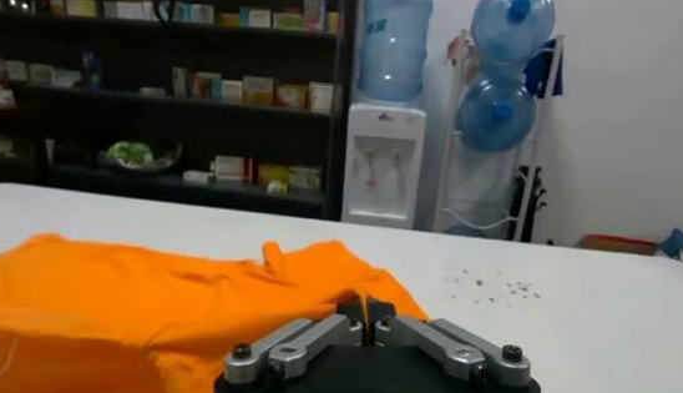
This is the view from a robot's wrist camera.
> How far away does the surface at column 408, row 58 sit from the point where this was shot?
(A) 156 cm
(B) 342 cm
A
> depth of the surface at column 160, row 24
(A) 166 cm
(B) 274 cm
A
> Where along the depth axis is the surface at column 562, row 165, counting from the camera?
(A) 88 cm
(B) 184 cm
B
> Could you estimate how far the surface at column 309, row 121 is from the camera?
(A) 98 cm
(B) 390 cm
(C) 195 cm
C
